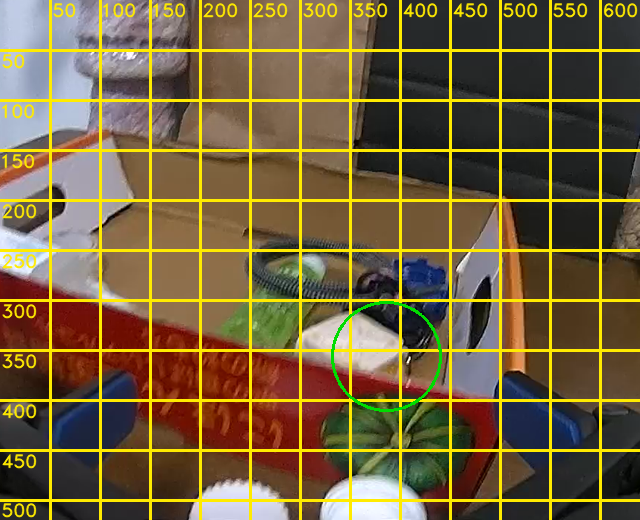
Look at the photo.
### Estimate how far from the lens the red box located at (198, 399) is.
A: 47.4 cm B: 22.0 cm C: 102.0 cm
B

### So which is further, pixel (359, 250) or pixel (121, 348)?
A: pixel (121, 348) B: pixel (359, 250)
B

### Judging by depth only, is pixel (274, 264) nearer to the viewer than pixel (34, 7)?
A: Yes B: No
A

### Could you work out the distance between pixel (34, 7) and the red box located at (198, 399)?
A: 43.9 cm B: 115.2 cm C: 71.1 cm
C

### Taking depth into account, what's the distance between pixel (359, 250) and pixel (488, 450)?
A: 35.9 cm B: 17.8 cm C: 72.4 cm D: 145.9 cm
B

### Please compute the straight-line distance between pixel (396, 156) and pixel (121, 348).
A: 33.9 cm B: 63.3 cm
A

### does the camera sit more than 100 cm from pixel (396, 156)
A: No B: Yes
A

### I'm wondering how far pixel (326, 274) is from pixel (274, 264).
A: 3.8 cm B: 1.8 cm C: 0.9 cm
A

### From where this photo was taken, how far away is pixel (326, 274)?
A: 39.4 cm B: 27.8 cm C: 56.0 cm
A

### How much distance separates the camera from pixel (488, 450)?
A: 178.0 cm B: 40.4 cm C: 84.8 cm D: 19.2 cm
D

